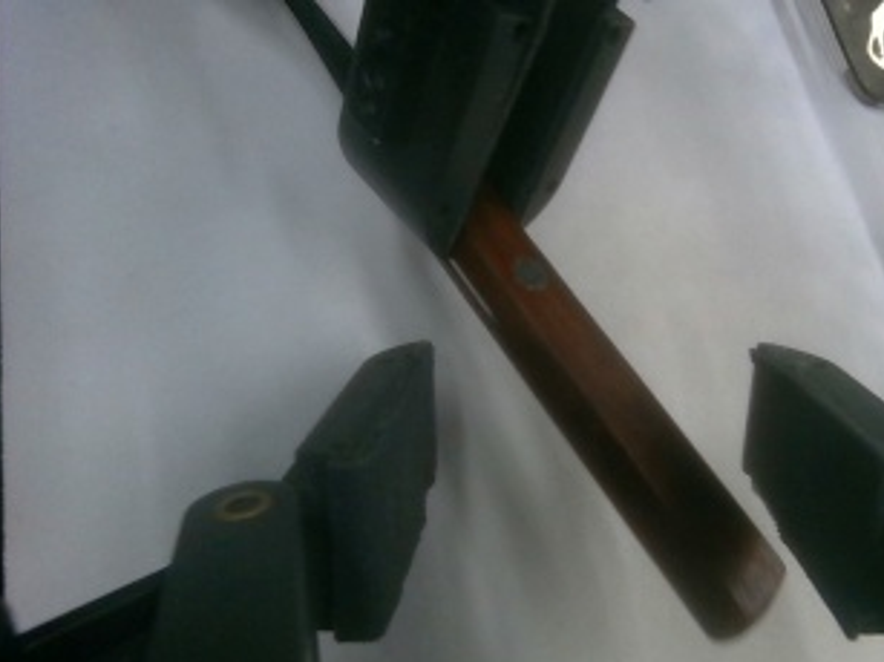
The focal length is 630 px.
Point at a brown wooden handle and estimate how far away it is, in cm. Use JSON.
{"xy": [689, 525], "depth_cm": 8.7}
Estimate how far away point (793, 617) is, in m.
0.14
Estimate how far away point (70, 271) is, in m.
0.10
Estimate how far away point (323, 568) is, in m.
0.06
